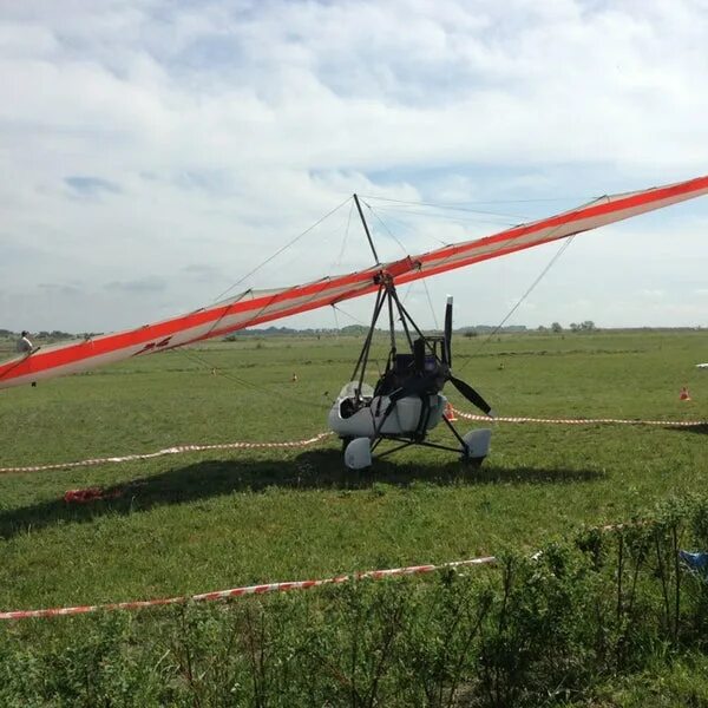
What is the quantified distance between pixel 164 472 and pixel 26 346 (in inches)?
185

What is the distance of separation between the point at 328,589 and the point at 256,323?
249 inches

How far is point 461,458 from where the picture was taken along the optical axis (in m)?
12.9

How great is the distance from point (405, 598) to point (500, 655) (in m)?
0.83

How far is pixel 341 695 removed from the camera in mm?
4219

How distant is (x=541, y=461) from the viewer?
12781 millimetres

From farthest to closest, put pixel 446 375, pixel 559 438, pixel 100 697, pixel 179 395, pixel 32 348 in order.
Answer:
pixel 179 395
pixel 559 438
pixel 446 375
pixel 32 348
pixel 100 697

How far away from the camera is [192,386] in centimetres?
3694

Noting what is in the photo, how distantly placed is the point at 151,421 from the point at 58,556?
1431 cm

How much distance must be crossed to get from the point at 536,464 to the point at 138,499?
22.3 feet

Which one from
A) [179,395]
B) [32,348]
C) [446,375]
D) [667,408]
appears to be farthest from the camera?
[179,395]

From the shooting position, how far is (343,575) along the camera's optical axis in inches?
281

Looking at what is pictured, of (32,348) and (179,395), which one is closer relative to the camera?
(32,348)

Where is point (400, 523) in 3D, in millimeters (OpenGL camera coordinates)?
(594, -2159, -9008)

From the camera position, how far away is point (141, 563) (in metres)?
7.99

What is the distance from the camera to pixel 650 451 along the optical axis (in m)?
13.3

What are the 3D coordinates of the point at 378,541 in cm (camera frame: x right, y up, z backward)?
(28, -220, -832)

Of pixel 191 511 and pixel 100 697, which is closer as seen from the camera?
pixel 100 697

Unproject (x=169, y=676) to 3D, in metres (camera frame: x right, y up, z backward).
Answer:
(-1.05, -1.84, -4.04)

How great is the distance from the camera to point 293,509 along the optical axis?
1016cm

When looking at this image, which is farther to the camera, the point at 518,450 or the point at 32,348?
the point at 518,450

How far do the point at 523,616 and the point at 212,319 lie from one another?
7.60 meters

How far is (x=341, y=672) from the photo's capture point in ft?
13.7
